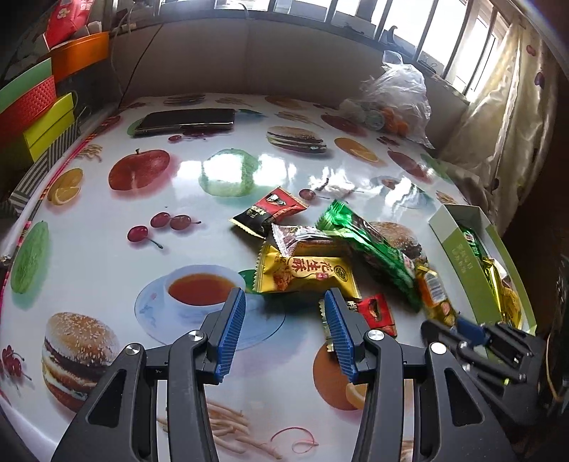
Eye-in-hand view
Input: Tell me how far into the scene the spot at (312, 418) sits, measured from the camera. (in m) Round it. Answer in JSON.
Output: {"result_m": 0.11}
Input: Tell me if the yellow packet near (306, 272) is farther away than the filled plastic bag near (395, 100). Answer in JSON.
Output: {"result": false}
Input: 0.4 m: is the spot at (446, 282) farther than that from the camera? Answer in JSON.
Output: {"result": false}
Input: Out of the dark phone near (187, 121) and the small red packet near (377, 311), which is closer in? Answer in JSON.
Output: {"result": "small red packet"}
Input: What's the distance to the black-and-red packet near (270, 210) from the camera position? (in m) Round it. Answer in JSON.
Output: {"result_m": 0.19}
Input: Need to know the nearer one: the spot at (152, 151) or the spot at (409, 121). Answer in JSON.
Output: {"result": "spot at (152, 151)"}
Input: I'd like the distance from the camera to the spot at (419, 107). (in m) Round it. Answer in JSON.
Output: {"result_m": 0.35}
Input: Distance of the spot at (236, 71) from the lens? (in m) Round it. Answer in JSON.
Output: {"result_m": 0.39}
